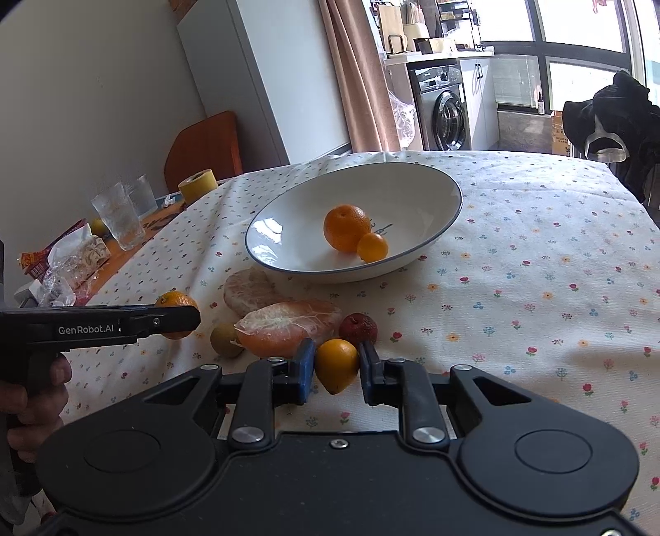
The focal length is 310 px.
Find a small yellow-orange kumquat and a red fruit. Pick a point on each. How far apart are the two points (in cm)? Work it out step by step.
Small yellow-orange kumquat: at (336, 364), depth ~ 11.9 cm
Red fruit: at (357, 327), depth ~ 19.0 cm
Offset across the image ~ 1.3 cm
Depth offset = 19.0 - 11.9 = 7.1 cm
Distance = sqrt(offset across the image**2 + depth offset**2) = sqrt(1.3**2 + 7.1**2) = 7.2 cm
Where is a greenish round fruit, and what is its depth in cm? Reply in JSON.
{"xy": [225, 338], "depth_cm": 21.0}
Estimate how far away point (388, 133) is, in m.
1.249
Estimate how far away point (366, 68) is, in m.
1.069
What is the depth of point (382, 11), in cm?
117.1
